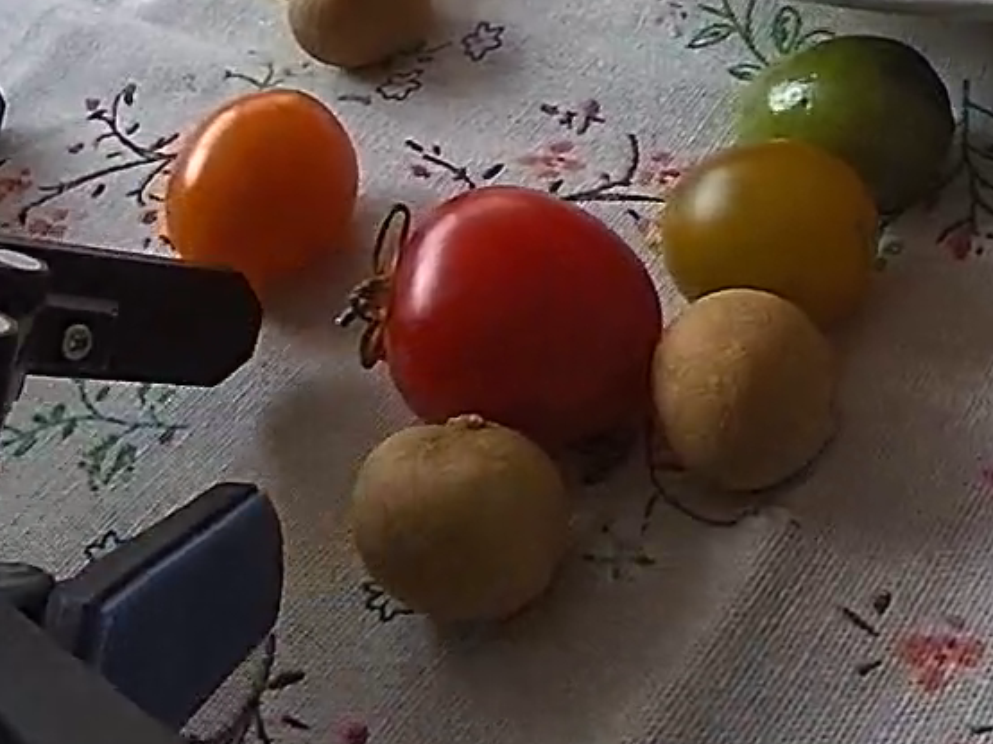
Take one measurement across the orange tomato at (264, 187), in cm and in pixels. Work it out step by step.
Real span ≈ 3.1 cm
Edge pixels: (186, 145), (352, 234)
Span in pixels = √((352 - 186)² + (234 - 145)²) = 188 px
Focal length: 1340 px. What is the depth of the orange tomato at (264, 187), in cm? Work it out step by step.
Distance = focal length · real span / span in pixels = 1340 · 3.1 / 188 = 22.1 cm
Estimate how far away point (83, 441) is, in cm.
19.2
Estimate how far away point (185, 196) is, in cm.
20.2
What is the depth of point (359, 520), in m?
0.158
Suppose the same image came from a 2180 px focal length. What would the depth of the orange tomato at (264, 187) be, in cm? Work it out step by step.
Distance = focal length · real span / span in pixels = 2180 · 3.1 / 188 = 35.9 cm
